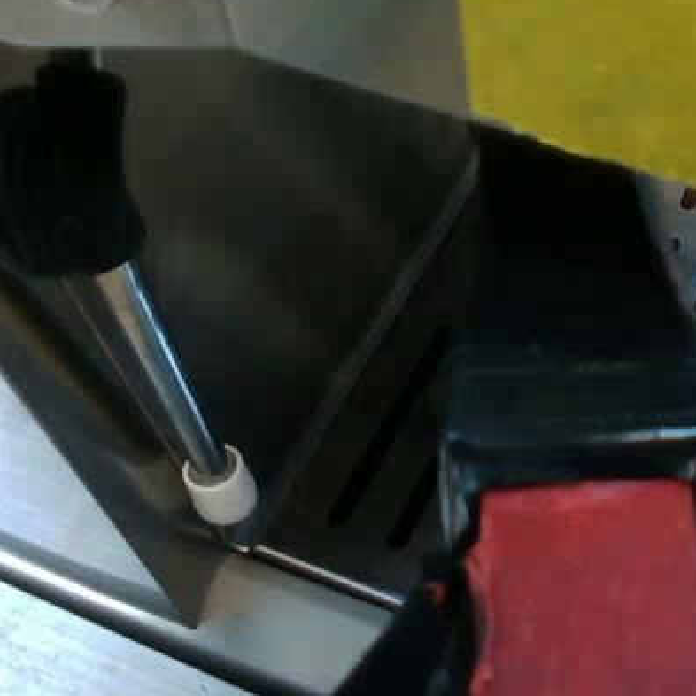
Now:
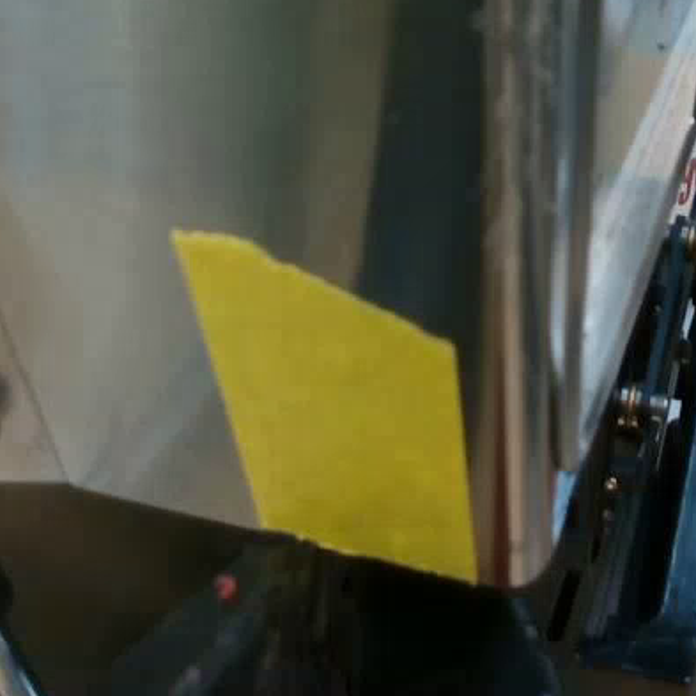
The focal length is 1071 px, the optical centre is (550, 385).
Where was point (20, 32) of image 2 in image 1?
out of view
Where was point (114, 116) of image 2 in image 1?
out of view
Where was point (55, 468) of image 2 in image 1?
[219, 25]
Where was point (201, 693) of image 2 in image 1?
on the gripper
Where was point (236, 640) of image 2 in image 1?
on the gripper
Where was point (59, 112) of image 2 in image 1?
out of view
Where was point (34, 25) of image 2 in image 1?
out of view
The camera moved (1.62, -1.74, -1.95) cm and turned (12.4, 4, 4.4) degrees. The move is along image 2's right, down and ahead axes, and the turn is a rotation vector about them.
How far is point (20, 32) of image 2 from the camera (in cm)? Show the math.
In image 1: out of view, so can't triangulate
Depth by eye ≈ 8.8 cm
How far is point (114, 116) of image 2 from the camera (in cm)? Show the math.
In image 1: out of view, so can't triangulate
Depth by eye ≈ 9.1 cm
